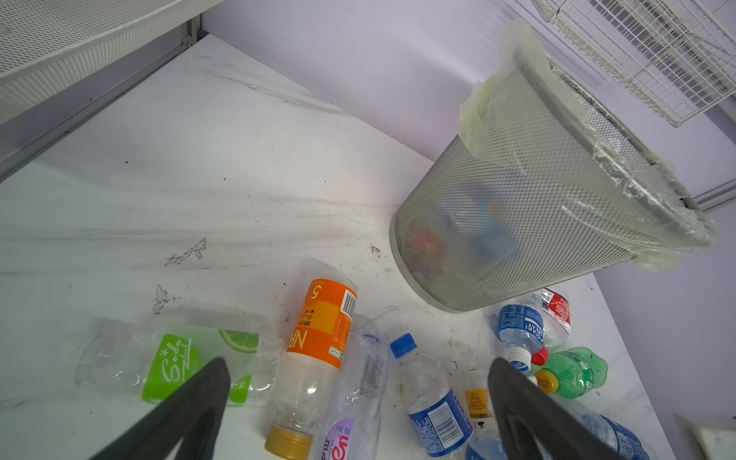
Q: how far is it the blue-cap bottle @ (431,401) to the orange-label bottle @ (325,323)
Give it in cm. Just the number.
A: 14.4
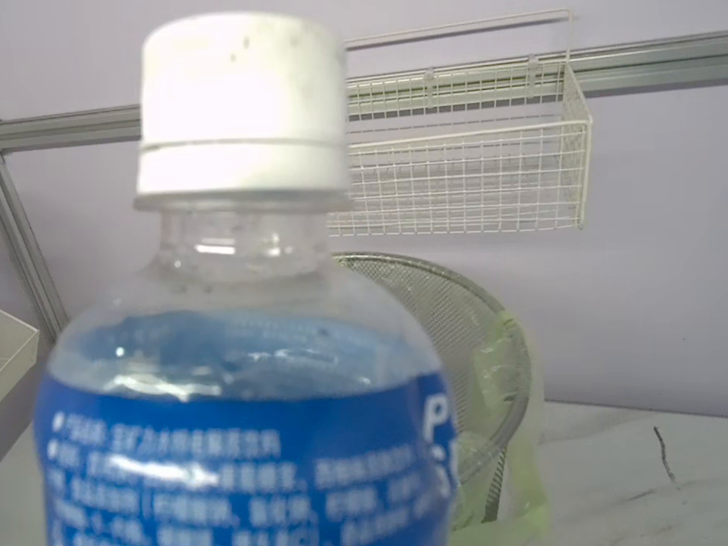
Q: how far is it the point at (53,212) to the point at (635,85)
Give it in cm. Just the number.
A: 74.1
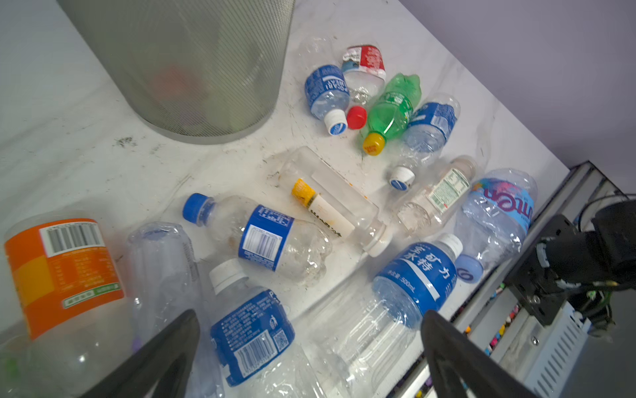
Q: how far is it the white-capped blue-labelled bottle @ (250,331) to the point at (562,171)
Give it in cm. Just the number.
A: 65.4
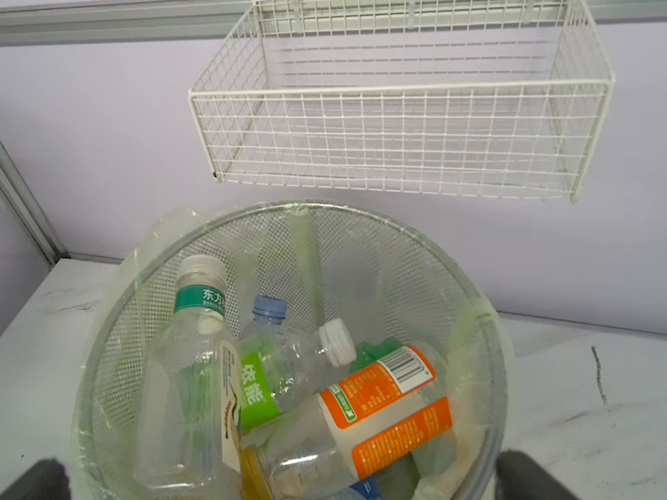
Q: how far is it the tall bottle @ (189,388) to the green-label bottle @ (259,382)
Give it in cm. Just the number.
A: 6.3
